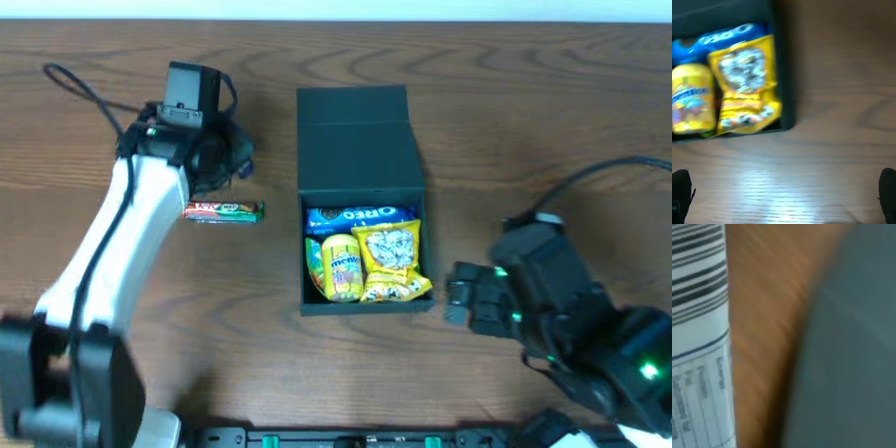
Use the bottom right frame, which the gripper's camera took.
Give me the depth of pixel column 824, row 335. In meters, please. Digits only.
0.276
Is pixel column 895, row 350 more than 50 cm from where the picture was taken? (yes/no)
No.
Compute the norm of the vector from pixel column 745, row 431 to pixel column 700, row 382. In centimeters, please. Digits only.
21.2
